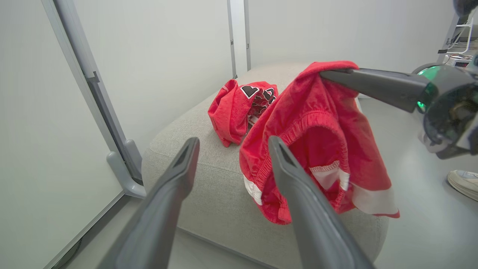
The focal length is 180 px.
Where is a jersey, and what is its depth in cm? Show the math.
Location: (239, 108)
Edges: (219, 90), (253, 118)
Size in the image = sqrt((253 - 219)**2 + (118 - 90)**2) = 44 px
Real size ~ 9.7 cm
Depth = focal length * real size / size in the image = 180 * 9.7 / 44 = 39.7 cm
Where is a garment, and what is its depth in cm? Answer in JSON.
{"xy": [317, 149], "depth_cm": 19.2}
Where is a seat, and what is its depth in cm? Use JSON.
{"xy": [209, 187], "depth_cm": 37.3}
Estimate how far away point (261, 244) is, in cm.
37.1
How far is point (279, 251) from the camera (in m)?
0.358
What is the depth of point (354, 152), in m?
0.187
